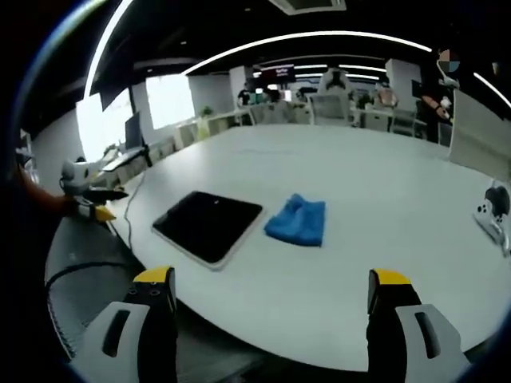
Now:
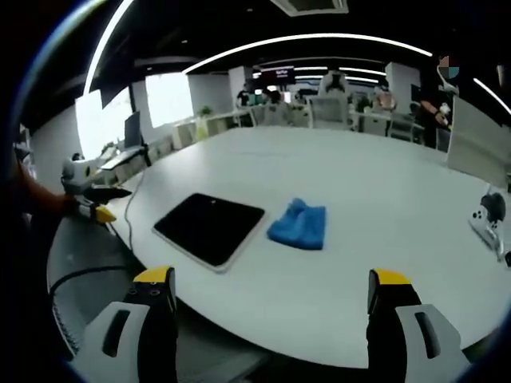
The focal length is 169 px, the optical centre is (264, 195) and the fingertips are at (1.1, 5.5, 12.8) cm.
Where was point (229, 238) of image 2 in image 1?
[226, 236]
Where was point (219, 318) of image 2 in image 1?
[218, 320]
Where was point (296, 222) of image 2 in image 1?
[294, 218]
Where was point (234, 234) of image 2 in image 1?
[231, 231]
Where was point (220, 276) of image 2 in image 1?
[216, 274]
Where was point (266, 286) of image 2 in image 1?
[262, 283]
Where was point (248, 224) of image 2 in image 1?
[246, 221]
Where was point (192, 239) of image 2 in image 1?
[190, 237]
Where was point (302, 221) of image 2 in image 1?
[301, 217]
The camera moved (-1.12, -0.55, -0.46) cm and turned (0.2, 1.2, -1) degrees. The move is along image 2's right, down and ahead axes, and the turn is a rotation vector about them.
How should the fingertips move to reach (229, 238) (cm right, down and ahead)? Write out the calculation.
Match in image 1: (226, 236)
Lens distortion: small
With the camera's turn undone = (226, 236) rotated by (-0.2, -1.2, 1) degrees = (222, 236)
Parallax in x = 222 - 229 = -7 px, too small to triangulate
Estimated depth ≈ 28.7 cm
Right of the camera ≈ -6.1 cm
Down from the camera ≈ 7.7 cm
From the fingertips = (right, down, depth) - fingertips = (-6.1, 7.7, 28.7) - (1.1, 5.5, 12.8) = (-7.2, 2.2, 15.9) cm
If I closed now, would that point be between the fingertips? no
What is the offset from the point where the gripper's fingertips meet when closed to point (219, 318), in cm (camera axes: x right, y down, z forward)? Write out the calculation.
Match in image 1: (218, 320)
Lens distortion: too large to triangulate
Estimated depth ≈ 16.8 cm
Right of the camera ≈ -5.8 cm
Down from the camera ≈ 15.8 cm
From the fingertips = (right, down, depth) - fingertips = (-5.8, 15.8, 16.8) - (1.1, 5.5, 12.8) = (-6.9, 10.3, 4.0) cm
If I closed now, would that point be between the fingertips? no
